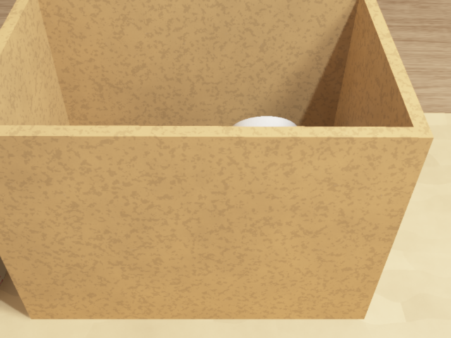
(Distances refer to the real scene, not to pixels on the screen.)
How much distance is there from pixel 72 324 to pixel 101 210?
15.7 cm

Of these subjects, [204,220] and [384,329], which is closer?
[204,220]

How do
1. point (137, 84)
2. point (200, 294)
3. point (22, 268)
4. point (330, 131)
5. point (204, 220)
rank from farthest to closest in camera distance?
1. point (137, 84)
2. point (200, 294)
3. point (22, 268)
4. point (204, 220)
5. point (330, 131)

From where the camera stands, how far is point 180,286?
0.445 meters

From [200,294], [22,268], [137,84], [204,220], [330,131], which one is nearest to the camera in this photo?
[330,131]

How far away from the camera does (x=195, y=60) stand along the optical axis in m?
0.512

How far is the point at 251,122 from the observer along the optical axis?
49.9 centimetres

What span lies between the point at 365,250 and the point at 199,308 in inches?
6.09

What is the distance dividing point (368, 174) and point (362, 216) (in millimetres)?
43

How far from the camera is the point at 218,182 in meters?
0.356

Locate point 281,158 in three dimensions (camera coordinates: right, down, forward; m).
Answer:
(0.036, -0.007, 0.341)

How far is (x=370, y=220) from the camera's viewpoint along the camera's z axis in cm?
38.6

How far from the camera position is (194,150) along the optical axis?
33.5 centimetres

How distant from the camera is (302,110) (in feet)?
1.825

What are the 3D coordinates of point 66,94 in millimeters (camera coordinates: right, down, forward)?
(-160, -76, 540)

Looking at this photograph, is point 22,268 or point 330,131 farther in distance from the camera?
point 22,268

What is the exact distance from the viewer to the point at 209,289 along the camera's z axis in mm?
448

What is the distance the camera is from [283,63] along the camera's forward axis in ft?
1.692

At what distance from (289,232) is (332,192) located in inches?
2.00

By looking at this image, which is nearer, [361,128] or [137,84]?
[361,128]

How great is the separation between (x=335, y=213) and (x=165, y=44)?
23.2 centimetres

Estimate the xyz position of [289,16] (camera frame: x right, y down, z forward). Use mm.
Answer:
(58, -137, 480)

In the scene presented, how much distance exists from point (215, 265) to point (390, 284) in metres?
0.190
